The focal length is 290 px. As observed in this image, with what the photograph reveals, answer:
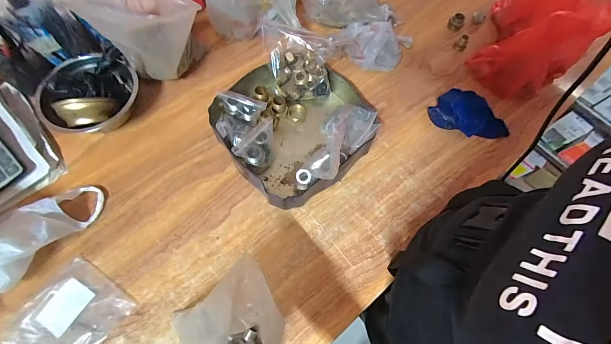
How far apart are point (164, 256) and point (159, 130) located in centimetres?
25.0

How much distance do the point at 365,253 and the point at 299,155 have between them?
8.37 inches

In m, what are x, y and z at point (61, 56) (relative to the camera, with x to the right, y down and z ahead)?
(-0.471, -0.222, 0.561)

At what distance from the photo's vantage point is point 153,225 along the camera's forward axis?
49.8cm

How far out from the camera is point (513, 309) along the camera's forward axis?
17.9cm

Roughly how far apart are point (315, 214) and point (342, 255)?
83 mm

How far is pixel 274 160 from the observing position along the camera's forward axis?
0.54m

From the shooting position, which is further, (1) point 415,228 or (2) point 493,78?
(2) point 493,78

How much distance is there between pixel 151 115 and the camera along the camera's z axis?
0.58 meters

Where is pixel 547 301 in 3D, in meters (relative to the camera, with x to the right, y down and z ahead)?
(0.140, 0.075, 0.168)

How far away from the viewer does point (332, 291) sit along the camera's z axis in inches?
18.32

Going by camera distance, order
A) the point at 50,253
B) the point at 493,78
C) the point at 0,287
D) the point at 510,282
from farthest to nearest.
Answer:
1. the point at 493,78
2. the point at 50,253
3. the point at 0,287
4. the point at 510,282

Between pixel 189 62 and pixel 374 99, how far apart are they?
1.287 feet

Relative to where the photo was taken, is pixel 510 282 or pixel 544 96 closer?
pixel 510 282

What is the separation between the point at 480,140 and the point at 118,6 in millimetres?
667

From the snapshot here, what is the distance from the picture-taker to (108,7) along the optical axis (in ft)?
1.36

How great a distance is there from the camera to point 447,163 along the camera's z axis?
0.56 metres

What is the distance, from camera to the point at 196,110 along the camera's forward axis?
1.918 feet

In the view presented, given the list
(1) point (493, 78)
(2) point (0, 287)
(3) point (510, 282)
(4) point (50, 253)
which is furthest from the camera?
(1) point (493, 78)

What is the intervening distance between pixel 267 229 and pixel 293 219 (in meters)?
0.05

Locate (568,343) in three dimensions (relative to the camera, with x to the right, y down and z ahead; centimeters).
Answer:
(13.5, 8.8, 14.9)

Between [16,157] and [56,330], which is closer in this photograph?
[56,330]

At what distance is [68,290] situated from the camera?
447 mm
